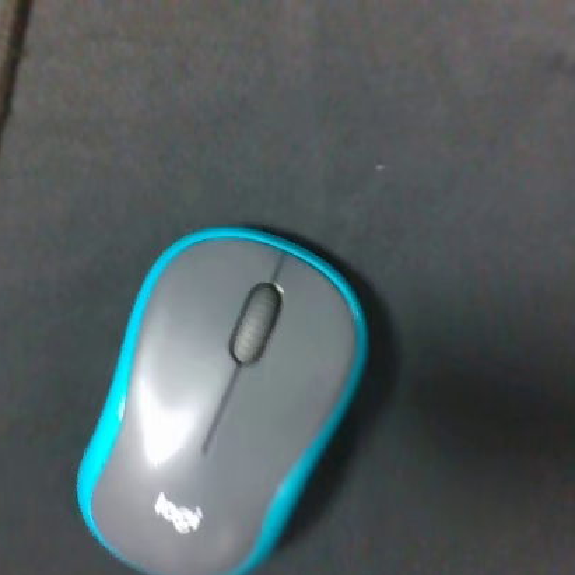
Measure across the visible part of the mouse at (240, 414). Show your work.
Actual size ≈ 5.7 cm
Edge pixels: (113, 372), (328, 444)
Apparent size = sqrt((328 - 113)^2 + (444 - 372)^2) = 227 px
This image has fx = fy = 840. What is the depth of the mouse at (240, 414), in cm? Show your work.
Depth = focal length * actual size / apparent size = 840 * 5.7 / 227 = 21.1 cm
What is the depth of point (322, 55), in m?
0.21
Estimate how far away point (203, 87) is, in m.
0.22
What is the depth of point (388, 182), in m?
0.22
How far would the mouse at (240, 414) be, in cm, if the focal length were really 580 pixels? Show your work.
Depth = focal length * actual size / apparent size = 580 * 5.7 / 227 = 14.6 cm
